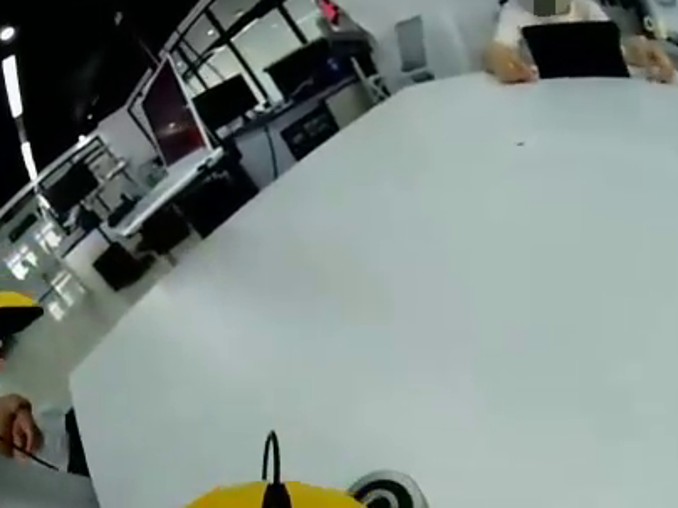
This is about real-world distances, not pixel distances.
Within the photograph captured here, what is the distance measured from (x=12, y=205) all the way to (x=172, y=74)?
473.8cm

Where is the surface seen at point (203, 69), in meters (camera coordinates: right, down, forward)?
(-1.500, -2.305, 3.675)

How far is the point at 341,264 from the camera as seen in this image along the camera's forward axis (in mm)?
353

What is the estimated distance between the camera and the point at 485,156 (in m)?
0.422

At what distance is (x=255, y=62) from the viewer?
342.7 cm

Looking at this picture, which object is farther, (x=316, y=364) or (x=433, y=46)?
(x=433, y=46)

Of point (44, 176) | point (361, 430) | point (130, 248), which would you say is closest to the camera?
point (361, 430)

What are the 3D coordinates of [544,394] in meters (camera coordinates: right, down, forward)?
(0.116, 0.070, 0.161)

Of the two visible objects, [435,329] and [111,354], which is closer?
[435,329]

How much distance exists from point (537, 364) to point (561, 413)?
3.5 centimetres

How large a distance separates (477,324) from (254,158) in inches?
76.21

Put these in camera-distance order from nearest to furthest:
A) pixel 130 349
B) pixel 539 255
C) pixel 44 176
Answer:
pixel 539 255 → pixel 130 349 → pixel 44 176

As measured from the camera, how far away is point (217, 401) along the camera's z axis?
0.844 ft

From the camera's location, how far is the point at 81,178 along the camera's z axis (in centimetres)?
257.6

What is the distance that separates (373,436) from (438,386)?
49 mm

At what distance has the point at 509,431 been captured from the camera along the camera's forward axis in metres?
0.154

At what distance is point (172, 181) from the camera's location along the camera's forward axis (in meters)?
0.702

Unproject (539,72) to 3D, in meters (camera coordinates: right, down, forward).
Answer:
(0.468, -0.422, 0.639)

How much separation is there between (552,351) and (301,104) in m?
2.117

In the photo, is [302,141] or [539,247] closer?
[539,247]

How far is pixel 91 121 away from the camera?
151.53 inches

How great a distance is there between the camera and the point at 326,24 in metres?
2.055

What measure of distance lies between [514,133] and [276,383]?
17.86 inches
